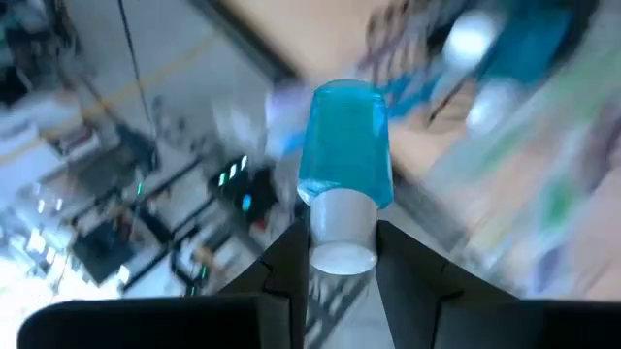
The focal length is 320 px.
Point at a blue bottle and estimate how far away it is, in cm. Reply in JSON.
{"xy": [345, 171], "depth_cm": 10.6}
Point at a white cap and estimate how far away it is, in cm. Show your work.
Location: (343, 209)
Edges: (343, 188), (343, 274)
Size in the image = 274 - 188 = 86 px
Real size ~ 2.7 cm
Depth = focal length * real size / size in the image = 320 * 2.7 / 86 = 10.0 cm
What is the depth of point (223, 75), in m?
2.163
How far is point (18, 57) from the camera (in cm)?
338.3
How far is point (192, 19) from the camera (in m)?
1.994
